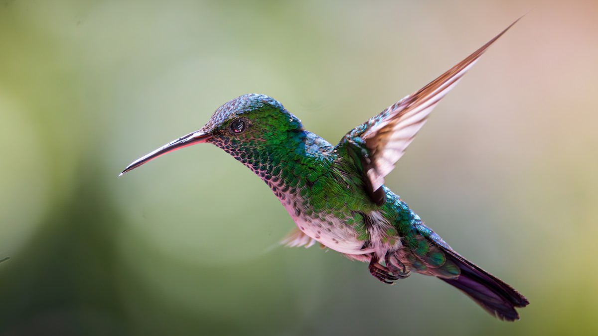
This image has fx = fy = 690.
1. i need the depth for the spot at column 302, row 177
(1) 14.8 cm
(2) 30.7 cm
1
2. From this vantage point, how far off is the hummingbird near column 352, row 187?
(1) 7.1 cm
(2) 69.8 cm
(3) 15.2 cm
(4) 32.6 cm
3
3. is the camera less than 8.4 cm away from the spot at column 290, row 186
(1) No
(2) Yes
1
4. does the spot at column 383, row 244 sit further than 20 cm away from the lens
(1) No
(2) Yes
1
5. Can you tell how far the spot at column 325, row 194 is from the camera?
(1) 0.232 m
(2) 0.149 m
2
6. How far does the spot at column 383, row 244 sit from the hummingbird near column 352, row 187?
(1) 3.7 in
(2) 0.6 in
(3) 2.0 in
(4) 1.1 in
2
